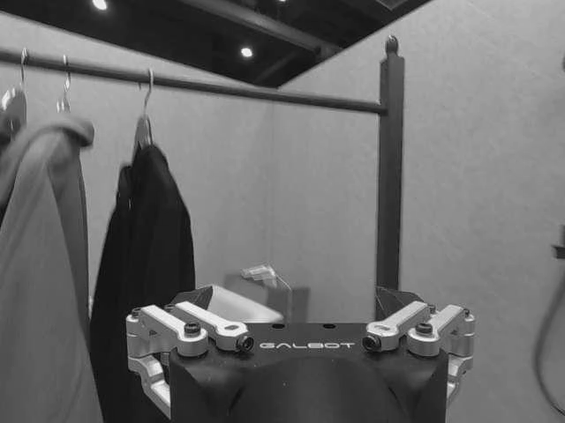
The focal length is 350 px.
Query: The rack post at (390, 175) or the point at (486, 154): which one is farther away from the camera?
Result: The point at (486, 154).
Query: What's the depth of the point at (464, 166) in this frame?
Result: Around 1.33 metres.
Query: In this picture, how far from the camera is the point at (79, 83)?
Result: Around 1.98 metres.
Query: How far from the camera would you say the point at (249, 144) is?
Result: Around 2.41 metres.
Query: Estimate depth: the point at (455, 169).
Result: Around 1.37 metres.
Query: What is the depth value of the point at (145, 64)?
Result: Around 2.05 metres.
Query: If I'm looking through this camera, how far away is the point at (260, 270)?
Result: Around 2.41 metres.
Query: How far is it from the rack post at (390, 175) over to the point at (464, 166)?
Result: Around 0.84 metres.
